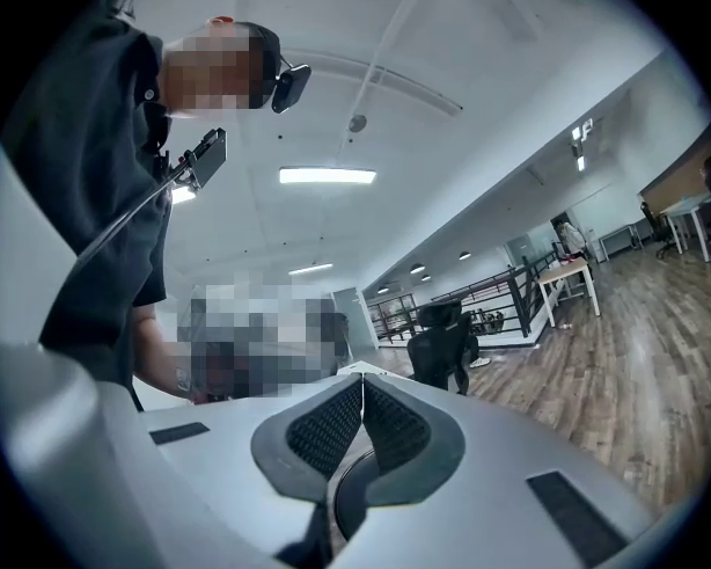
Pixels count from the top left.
### Give the depth of the black office chair located at x=446, y=337 relative to the camera. (Unit: centimetres) Format: JSON
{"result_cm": 92}

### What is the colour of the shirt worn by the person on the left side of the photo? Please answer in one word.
Black

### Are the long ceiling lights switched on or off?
Switched on

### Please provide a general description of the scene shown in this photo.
The photo is a wide-angle view of a spacious indoor room with white walls, ceiling lights and a wood-patterned floor. A person wearing a cap stands close to the camera on the left, while tables, chairs, a dark railing and another person can be seen further back. Part of a gripper with dark, textured fingertips occupies the foreground.

